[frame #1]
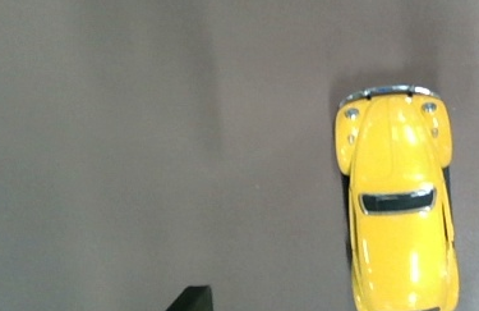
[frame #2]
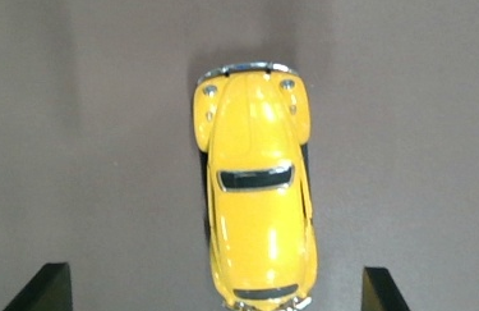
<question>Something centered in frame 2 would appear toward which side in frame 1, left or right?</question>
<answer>right</answer>
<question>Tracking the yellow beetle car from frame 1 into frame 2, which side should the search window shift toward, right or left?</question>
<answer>left</answer>
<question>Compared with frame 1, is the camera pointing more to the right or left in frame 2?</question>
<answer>right</answer>
